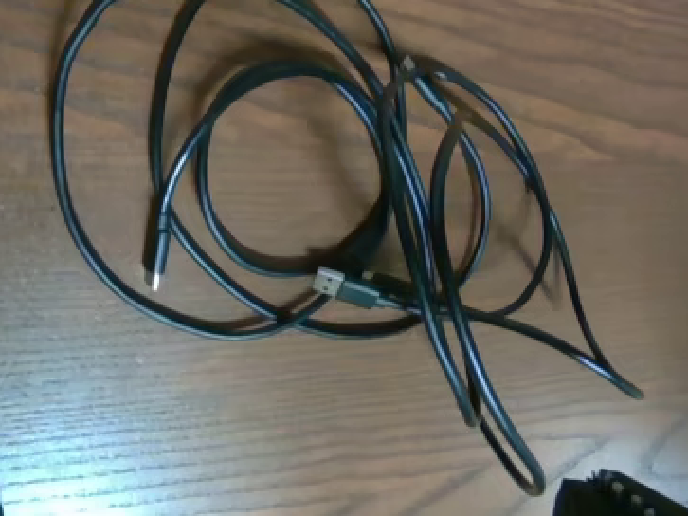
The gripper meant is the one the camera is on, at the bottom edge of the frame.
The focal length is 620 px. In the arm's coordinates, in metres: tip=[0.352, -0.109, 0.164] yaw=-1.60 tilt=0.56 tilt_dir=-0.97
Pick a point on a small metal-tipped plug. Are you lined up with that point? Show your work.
Small metal-tipped plug: at (332, 287)
Where the gripper would land: (82, 317)
Gap right in the picture ≈ 0.106 m
Gap up in the picture ≈ 0.009 m
Picture right, in the arm's axes = (cos(yaw), sin(yaw)) = (cos(-1.60), sin(-1.60)) = (-0.029, -1.000)
Picture up, in the arm's axes = (-sin(yaw), cos(yaw)) = (1.000, -0.029)
Move = gap right × picture right + gap up × picture up = 0.106 × (-0.029, -1.000) + 0.009 × (1.000, -0.029) = (0.006, -0.106) m
New position = tip + move = (0.352, -0.109) + (0.006, -0.106) = (0.358, -0.215) m
Length of the move = √(0.006² + (-0.106)²) = 0.106 m
Lined up (within 0.02 m)? 0.106 ≥ 0.02, so no
